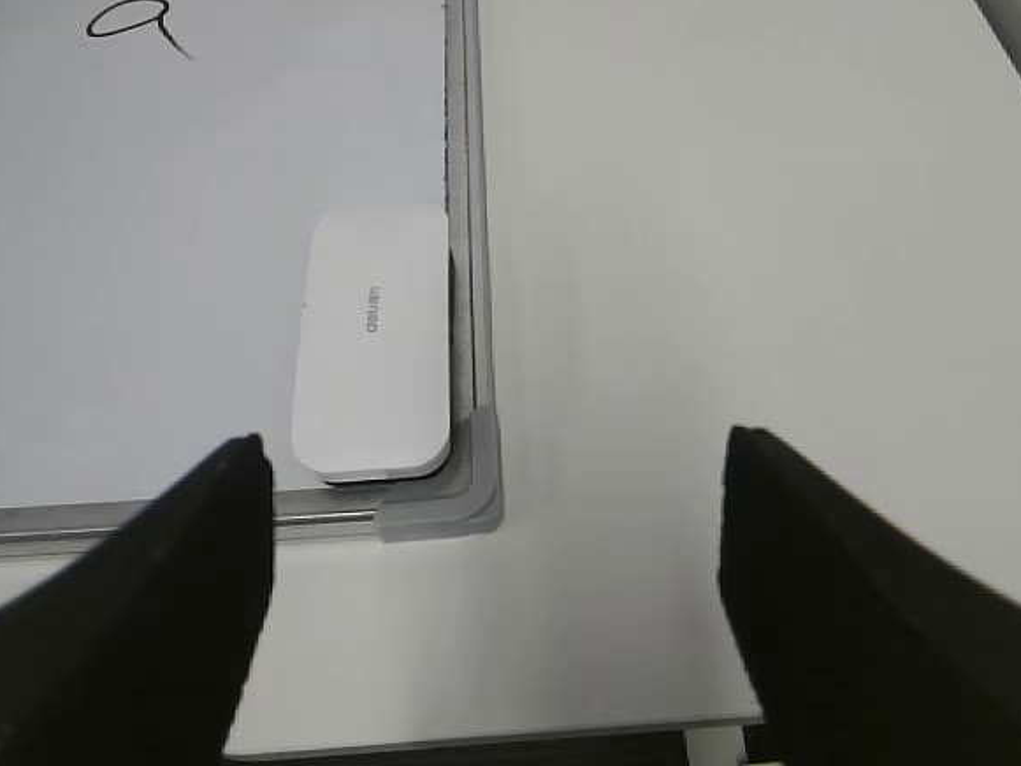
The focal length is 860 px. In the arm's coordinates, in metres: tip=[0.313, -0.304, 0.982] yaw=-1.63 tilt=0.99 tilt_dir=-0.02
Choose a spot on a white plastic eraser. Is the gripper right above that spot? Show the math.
White plastic eraser: at (375, 348)
Spot straight below the gripper: (515, 712)
Gap right in the picture: about -0.053 m
Gap up in the picture: about 0.131 m
Picture right, in the arm's axes = (cos(yaw), sin(yaw)) = (cos(-1.63), sin(-1.63)) = (-0.059, -0.998)
Picture up, in the arm's axes = (-sin(yaw), cos(yaw)) = (0.998, -0.059)
Move = gap right * picture right + gap up * picture up = -0.053 * (-0.059, -0.998) + 0.131 * (0.998, -0.059) = (0.134, 0.045) m
Target = tip + move = (0.313, -0.304) + (0.134, 0.045) = (0.447, -0.259) m
Length of the move = sqrt(0.134^2 + 0.045^2) = 0.141 m
Lined up (within 0.02 m)? 0.141 >= 0.02, so no
